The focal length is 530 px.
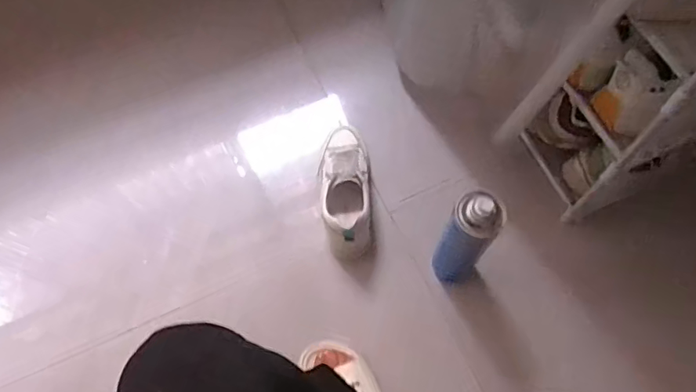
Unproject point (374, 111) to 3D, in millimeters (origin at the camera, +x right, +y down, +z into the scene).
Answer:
(59, -189, 1187)

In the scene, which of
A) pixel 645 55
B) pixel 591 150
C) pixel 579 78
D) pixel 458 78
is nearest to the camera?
pixel 645 55

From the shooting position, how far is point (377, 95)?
3.867 ft

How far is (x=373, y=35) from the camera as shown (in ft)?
3.679

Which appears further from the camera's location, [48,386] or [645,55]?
[48,386]

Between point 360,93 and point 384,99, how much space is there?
0.184 feet

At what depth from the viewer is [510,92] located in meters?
0.785

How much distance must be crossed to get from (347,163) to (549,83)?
0.318 metres

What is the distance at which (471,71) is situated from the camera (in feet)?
2.711

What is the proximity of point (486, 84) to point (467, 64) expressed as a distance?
42mm

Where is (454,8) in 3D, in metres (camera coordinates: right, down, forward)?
(0.155, -0.272, 0.765)

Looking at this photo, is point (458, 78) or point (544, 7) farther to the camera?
point (458, 78)

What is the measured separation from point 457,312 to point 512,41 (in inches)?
16.17

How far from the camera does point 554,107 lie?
76.7cm

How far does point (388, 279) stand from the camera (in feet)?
2.759

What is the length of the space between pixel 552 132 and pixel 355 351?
45.0 centimetres

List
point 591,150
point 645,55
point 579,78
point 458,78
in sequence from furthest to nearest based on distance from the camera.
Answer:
point 458,78 → point 591,150 → point 579,78 → point 645,55

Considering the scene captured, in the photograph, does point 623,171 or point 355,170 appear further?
point 355,170

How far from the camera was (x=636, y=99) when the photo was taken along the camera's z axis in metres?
0.657

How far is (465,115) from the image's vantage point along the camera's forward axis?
894 millimetres

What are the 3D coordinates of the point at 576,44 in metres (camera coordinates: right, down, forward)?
(0.265, -0.176, 0.614)

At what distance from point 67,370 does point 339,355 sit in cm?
44.5

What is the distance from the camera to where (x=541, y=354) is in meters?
0.846
